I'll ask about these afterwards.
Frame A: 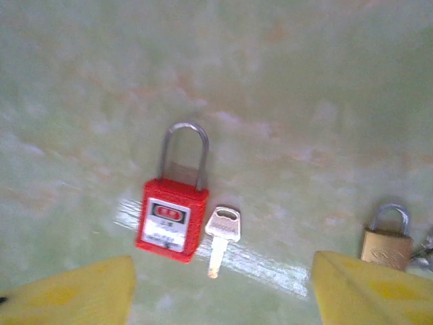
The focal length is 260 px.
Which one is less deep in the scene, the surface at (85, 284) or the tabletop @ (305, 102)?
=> I'd say the surface at (85, 284).
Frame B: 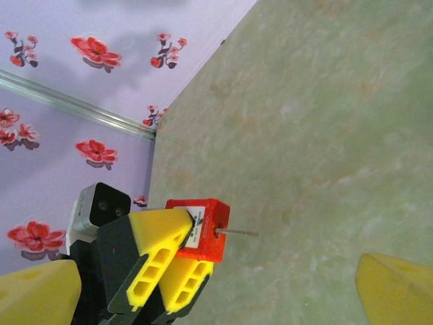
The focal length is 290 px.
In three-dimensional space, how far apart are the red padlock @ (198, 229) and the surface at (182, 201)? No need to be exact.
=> Estimated: 1 inch.
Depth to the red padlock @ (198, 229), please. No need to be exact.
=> Roughly 7 inches from the viewpoint.
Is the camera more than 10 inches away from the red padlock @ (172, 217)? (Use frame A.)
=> nope
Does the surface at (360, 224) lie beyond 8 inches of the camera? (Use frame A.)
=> nope
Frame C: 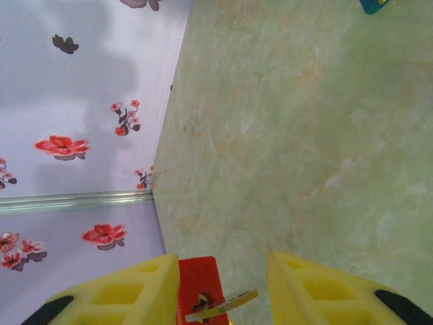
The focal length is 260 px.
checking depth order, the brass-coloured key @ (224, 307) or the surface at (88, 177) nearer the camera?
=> The brass-coloured key @ (224, 307) is nearer.
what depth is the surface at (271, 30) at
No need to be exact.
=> Its depth is about 12 inches.
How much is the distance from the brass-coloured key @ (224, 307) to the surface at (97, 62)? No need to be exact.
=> My estimate is 22 inches.
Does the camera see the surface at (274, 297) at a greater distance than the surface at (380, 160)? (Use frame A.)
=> yep
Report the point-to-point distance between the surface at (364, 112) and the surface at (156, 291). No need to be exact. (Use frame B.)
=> It comes to 10 inches.
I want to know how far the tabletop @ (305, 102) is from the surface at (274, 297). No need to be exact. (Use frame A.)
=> My estimate is 5 inches.
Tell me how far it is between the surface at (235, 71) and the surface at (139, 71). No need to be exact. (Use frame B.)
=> Roughly 12 inches.
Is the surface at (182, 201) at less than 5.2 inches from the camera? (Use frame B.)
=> nope
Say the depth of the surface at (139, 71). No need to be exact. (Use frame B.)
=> The depth is 29 inches.
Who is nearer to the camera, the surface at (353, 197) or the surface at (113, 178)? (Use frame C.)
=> The surface at (353, 197), it seems.
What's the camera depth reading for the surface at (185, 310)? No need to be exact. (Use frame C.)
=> Roughly 4 inches from the viewpoint.
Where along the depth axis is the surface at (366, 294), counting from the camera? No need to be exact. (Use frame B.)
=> 4 inches, roughly.
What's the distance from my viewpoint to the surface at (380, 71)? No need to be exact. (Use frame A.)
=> Estimated at 6 inches.
